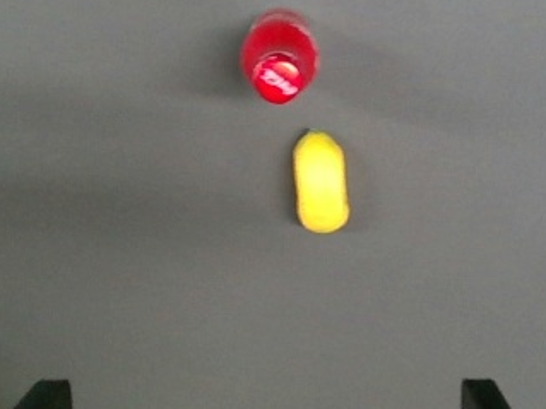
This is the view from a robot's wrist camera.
For the spot at (529, 391) and the spot at (218, 91), which is farther from the camera? The spot at (529, 391)
Could you estimate how far the spot at (127, 12) is from the camera? In metres, please. 0.519 metres
distance from camera to the spot at (79, 173)? In metres, please. 0.568 metres
